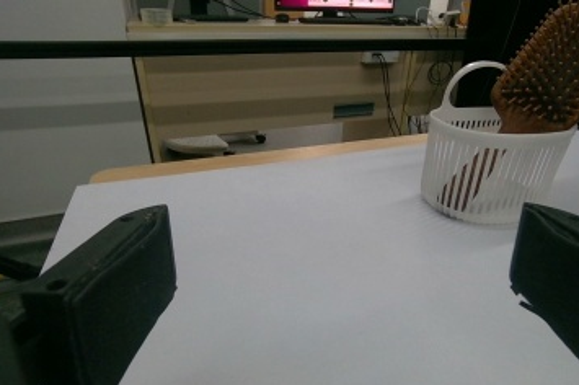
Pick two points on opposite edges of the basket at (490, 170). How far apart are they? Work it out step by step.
Actual size ≈ 12.5 cm
Opposite edges: (429, 120), (553, 174)
Apparent size = √((553 - 429)² + (174 - 120)²) = 135 px
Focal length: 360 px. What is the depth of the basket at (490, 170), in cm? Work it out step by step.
Depth = focal length · actual size / apparent size = 360 · 12.5 / 135 = 33.3 cm
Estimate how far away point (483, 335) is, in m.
0.229
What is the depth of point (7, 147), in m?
1.183
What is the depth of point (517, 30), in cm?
134.1
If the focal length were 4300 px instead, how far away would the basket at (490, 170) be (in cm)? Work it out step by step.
Depth = focal length · actual size / apparent size = 4300 · 12.5 / 135 = 398.1 cm
